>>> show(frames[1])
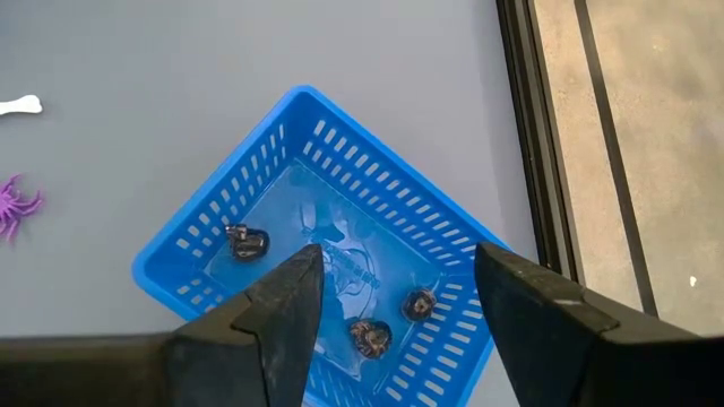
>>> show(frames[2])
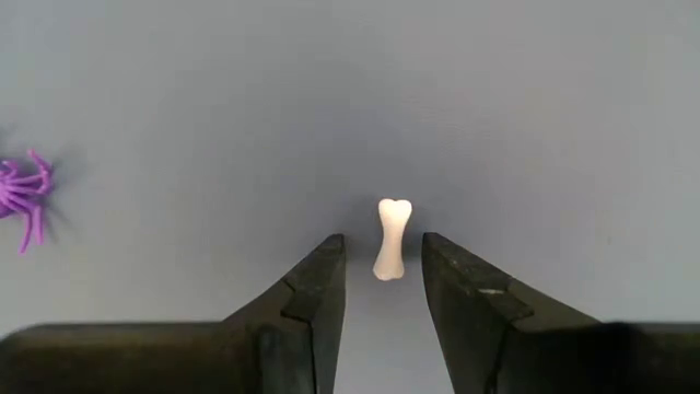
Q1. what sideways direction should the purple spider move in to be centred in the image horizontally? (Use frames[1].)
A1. right

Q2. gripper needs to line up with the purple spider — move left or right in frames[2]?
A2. left

